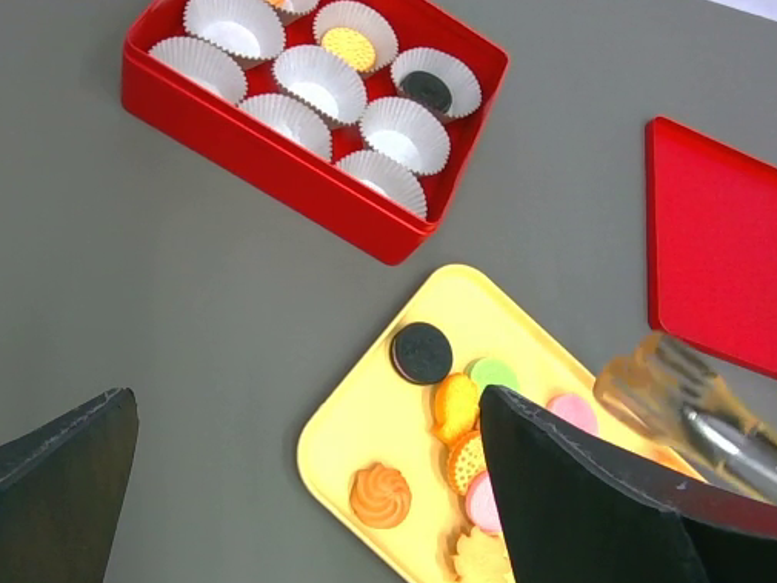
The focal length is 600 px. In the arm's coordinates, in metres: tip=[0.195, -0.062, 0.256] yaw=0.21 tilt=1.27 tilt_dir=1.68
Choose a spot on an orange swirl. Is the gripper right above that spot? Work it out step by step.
Orange swirl: at (379, 493)
Where the gripper would land: (190, 497)
Gap right in the picture ≈ 0.118 m
Gap up in the picture ≈ 0.006 m
Picture right, in the arm's axes = (cos(yaw), sin(yaw)) = (cos(0.21), sin(0.21)) = (0.978, 0.208)
Picture up, in the arm's axes = (-sin(yaw), cos(yaw)) = (-0.208, 0.978)
Move = gap right · picture right + gap up · picture up = 0.118 · (0.978, 0.208) + 0.006 · (-0.208, 0.978) = (0.114, 0.030) m
Target = tip + move = (0.195, -0.062) + (0.114, 0.030) = (0.309, -0.032) m
Distance to move = √(0.114² + 0.030²) = 0.118 m
Lined up (within 0.02 m)? 0.118 ≥ 0.02, so no
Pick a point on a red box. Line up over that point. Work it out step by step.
Red box: at (160, 96)
Where the gripper would land: (190, 497)
Gap right in the picture ≈ -0.045 m
Gap up in the picture ≈ 0.258 m
Picture right, in the arm's axes = (cos(yaw), sin(yaw)) = (cos(0.21), sin(0.21)) = (0.978, 0.208)
Picture up, in the arm's axes = (-sin(yaw), cos(yaw)) = (-0.208, 0.978)
Move = gap right · picture right + gap up · picture up = -0.045 · (0.978, 0.208) + 0.258 · (-0.208, 0.978) = (-0.098, 0.243) m
Target = tip + move = (0.195, -0.062) + (-0.098, 0.243) = (0.097, 0.181) m
Distance to move = √((-0.098)² + 0.243²) = 0.262 m
Already lined up (within 0.02 m)? 0.262 ≥ 0.02, so no
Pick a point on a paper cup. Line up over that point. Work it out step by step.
Paper cup: at (399, 129)
Where the gripper would land: (190, 497)
Gap right in the picture ≈ 0.144 m
Gap up in the picture ≈ 0.290 m
Picture right, in the arm's axes = (cos(yaw), sin(yaw)) = (cos(0.21), sin(0.21)) = (0.978, 0.208)
Picture up, in the arm's axes = (-sin(yaw), cos(yaw)) = (-0.208, 0.978)
Move = gap right · picture right + gap up · picture up = 0.144 · (0.978, 0.208) + 0.290 · (-0.208, 0.978) = (0.081, 0.314) m
Target = tip + move = (0.195, -0.062) + (0.081, 0.314) = (0.276, 0.252) m
Distance to move = √(0.081² + 0.314²) = 0.324 m
Already lined up (within 0.02 m)? 0.324 ≥ 0.02, so no
